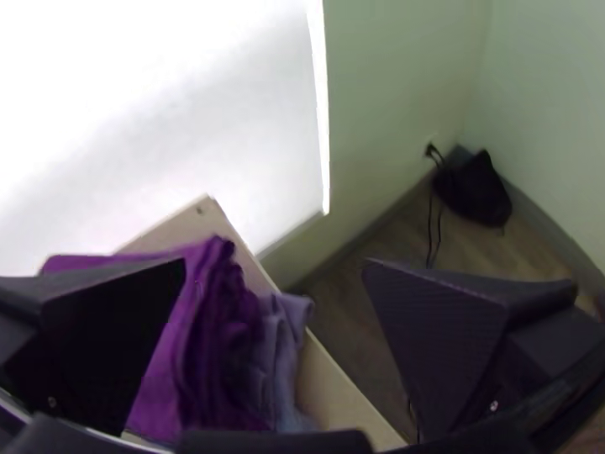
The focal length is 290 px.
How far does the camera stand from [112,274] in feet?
0.21

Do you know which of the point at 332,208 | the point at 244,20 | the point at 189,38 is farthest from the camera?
the point at 332,208

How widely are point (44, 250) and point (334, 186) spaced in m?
0.66

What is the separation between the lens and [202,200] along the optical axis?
1.190 ft

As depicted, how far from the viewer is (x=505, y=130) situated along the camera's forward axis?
3.448 feet

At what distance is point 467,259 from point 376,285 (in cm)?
137.8

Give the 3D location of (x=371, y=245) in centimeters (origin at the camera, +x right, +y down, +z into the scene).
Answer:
(32.0, 8.7, 130.9)

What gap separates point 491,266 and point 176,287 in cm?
148.2

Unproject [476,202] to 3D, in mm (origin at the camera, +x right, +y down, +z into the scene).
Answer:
(841, -93, 1203)

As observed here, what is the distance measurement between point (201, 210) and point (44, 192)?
220mm

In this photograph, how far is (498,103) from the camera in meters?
0.98

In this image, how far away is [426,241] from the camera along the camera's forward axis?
1.30 metres

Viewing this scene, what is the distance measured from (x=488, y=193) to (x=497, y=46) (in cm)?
68.0

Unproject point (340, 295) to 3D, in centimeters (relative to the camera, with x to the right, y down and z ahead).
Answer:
(16.2, 28.8, 118.2)

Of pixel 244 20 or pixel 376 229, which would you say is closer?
pixel 244 20

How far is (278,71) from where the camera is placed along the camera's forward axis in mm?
380

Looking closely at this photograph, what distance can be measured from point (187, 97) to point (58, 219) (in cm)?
25.2

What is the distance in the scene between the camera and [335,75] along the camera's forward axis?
1.530 ft

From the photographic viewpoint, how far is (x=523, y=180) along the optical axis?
1.15m

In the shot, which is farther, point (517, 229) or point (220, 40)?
point (517, 229)

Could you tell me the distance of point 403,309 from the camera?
82mm

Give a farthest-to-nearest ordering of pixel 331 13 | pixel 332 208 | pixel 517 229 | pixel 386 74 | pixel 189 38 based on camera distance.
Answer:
pixel 517 229 → pixel 332 208 → pixel 386 74 → pixel 331 13 → pixel 189 38

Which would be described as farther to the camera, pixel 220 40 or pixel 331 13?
pixel 331 13
